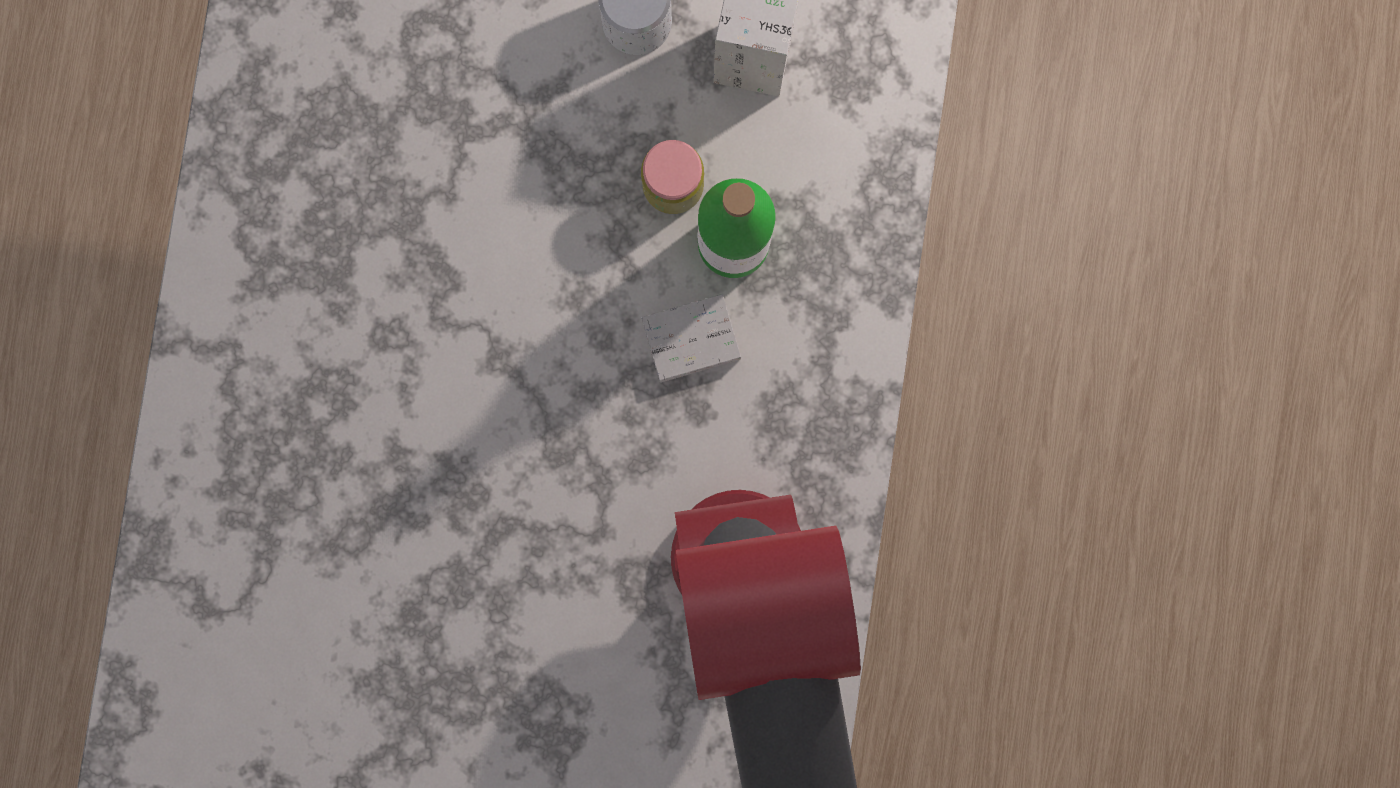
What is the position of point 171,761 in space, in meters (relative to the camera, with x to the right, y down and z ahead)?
(-0.550, 0.382, 2.468)

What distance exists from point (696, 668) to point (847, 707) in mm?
853

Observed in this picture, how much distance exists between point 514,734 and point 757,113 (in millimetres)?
702

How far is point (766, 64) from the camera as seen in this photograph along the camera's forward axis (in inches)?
93.50

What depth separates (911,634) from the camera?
10.968ft

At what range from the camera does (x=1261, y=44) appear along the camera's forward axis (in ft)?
11.171

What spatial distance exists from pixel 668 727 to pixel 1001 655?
3.225 feet

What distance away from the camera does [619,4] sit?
241.5 centimetres

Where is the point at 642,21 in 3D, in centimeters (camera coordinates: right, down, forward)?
(-5.8, -37.9, 241.4)

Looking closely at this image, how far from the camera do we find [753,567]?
5.423 feet

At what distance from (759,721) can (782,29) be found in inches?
34.18

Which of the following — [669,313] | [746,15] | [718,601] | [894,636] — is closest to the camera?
[718,601]

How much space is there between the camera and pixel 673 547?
2.452m

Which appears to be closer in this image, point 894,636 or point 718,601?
point 718,601

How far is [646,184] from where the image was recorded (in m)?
2.428

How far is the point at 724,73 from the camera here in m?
2.460

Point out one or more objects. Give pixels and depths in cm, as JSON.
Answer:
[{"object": "box", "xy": [754, 44], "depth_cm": 231.4}, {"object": "jar", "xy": [672, 177], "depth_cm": 241.2}]

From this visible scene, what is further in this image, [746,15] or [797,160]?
[797,160]
